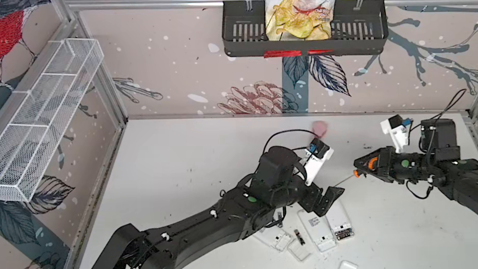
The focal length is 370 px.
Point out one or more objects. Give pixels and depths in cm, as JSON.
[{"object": "white wire mesh shelf", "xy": [13, 164], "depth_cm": 72.0}]
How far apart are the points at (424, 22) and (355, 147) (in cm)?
40.4
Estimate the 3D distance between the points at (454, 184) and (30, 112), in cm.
85.8
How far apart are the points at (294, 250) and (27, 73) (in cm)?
73.7
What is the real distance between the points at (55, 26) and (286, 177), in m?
0.737
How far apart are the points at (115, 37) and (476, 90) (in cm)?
112.9
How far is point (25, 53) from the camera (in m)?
0.852
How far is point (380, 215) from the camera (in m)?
0.990
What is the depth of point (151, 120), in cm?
126.9
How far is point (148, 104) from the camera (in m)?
1.236
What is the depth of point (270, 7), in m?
0.888
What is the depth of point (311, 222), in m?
0.965
